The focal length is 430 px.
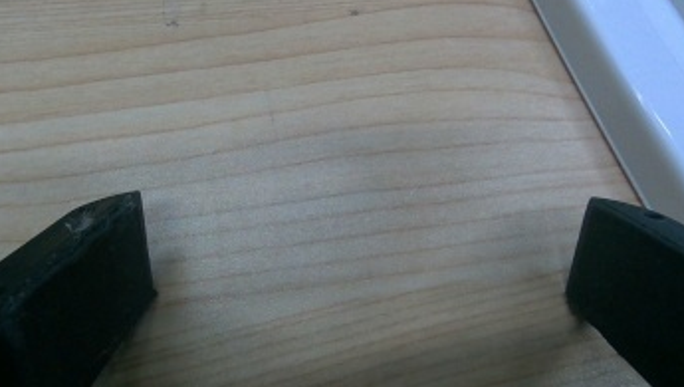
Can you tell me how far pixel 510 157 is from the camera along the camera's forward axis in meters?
0.112

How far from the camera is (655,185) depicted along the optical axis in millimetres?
110

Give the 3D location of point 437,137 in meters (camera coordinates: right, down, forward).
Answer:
(0.025, -0.014, 0.113)

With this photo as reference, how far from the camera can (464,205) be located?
0.105 metres

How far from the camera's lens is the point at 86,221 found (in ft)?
0.230

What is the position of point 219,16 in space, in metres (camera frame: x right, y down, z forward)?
(-0.037, -0.053, 0.127)

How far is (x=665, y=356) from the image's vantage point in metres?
0.064

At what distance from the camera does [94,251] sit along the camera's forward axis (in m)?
0.067

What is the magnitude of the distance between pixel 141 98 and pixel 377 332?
85 millimetres

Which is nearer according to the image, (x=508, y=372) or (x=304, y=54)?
(x=508, y=372)

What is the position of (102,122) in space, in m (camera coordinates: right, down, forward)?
(-0.063, -0.019, 0.109)

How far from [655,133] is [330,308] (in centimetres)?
8.9

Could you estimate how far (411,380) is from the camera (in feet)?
0.289

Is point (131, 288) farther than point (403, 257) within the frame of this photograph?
No

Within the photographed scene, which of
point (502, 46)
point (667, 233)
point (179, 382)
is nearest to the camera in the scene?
point (667, 233)

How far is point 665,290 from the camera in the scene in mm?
63

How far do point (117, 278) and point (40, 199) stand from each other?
4.5 centimetres

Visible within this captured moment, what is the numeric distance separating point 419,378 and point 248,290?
0.132 feet

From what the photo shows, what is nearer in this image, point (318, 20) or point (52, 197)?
point (52, 197)

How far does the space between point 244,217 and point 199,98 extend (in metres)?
0.038

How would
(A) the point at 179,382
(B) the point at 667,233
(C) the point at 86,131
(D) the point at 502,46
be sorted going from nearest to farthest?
(B) the point at 667,233 < (A) the point at 179,382 < (C) the point at 86,131 < (D) the point at 502,46

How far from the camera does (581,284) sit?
86 mm

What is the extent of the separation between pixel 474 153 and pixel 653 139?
42mm
